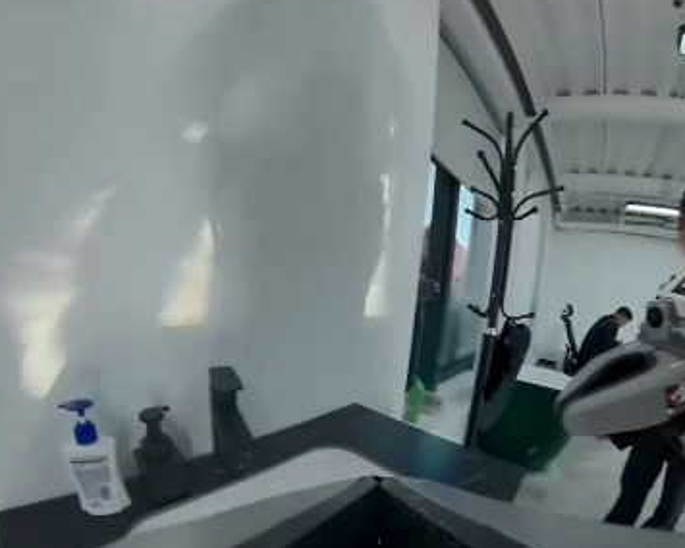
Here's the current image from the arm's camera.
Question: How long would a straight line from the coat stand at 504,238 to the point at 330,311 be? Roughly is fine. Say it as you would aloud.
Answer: Sixty-one centimetres.

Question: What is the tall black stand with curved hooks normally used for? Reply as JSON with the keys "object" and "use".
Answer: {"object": "coat stand", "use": "hanging up coats, hats and bags"}

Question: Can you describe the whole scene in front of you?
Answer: I'm looking over a dark counter with a light basin, a dark tap and pump bottles, set against a glossy pale wall. To the right is a white-walled room with a black coat stand, a dark green piece of furniture and a person in dark clothes further back. Part of a grey and black machine and someone's dark trousers show at the right edge.

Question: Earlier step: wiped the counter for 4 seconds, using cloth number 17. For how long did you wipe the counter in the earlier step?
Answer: 4 seconds

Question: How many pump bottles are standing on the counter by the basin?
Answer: There are two pump bottles on the counter.

